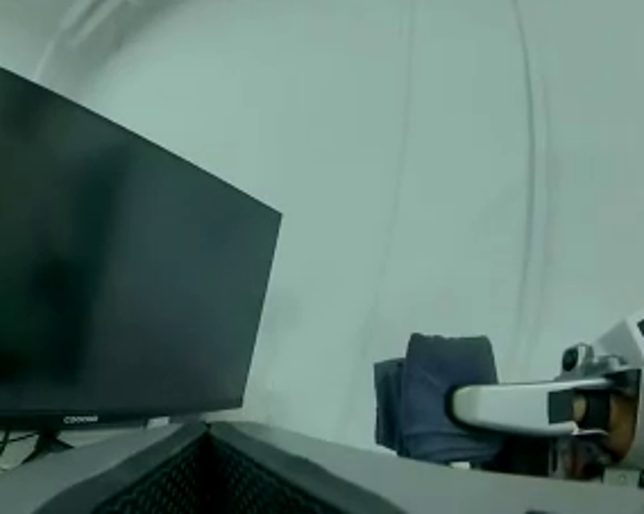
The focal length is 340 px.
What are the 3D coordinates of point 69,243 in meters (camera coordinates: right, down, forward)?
(-0.259, -0.015, 0.289)

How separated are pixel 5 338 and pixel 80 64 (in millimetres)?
3441

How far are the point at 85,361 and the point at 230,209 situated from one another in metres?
0.303

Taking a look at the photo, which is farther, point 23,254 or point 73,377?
point 73,377

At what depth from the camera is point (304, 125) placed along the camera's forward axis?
1040 millimetres

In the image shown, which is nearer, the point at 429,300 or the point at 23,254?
the point at 23,254

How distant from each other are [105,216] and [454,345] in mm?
354

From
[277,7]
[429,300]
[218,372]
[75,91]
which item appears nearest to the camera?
[218,372]

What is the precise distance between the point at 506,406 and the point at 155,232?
1.278ft

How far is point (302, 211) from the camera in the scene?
95.1 cm

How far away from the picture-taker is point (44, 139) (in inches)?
10.02

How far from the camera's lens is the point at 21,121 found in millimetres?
232

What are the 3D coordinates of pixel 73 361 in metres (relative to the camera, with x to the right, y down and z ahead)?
(-0.267, 0.121, 0.301)

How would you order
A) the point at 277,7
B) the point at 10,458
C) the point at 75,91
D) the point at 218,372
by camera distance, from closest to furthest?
the point at 10,458 < the point at 218,372 < the point at 277,7 < the point at 75,91

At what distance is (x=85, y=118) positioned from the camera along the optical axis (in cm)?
29.2

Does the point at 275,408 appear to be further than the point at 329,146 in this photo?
No

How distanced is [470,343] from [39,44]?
140.58 inches

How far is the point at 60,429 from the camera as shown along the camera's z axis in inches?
11.32

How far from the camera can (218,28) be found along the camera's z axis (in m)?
1.493

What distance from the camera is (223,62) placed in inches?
54.43

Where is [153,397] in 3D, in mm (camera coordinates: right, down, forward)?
(-218, 196, 404)

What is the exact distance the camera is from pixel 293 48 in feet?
3.832

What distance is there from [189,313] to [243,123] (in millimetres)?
949
